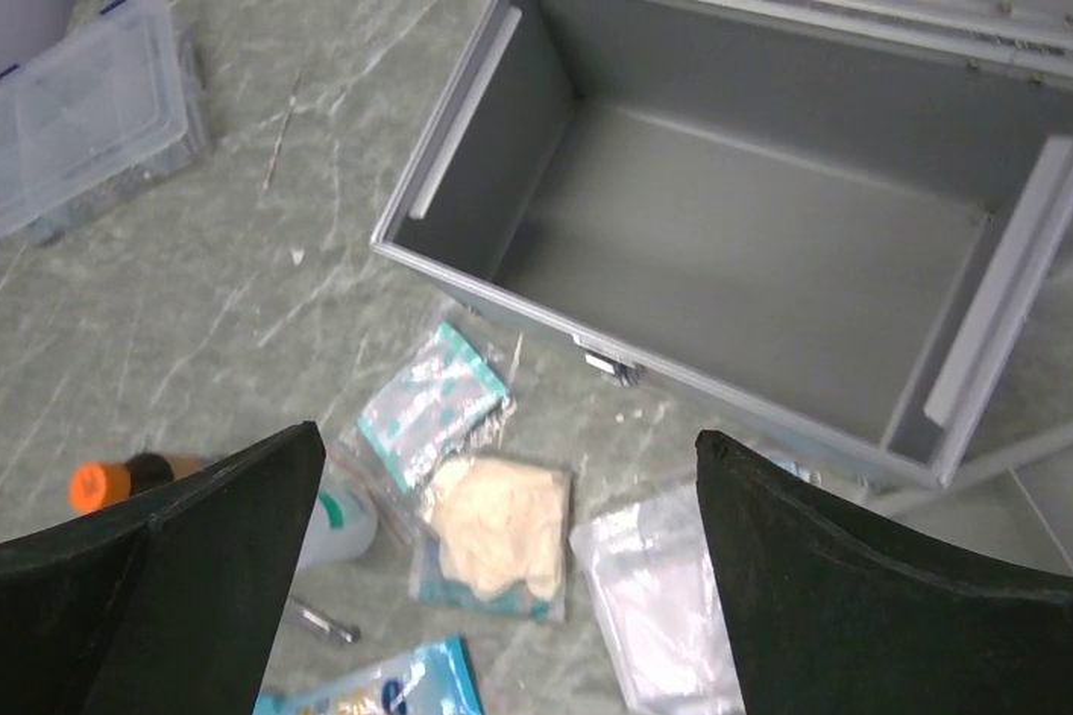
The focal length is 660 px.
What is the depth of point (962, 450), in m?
0.220
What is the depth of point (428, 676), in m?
0.373
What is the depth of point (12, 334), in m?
0.549
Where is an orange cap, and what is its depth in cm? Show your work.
Position in the image: (102, 478)
Edges: (68, 494), (129, 474)
Size in the image = √((129 - 68)² + (494 - 474)²) = 64 px
Actual size ≈ 3.4 cm
Depth = focal length × actual size / size in the image = 660 × 3.4 / 64 = 35.1 cm
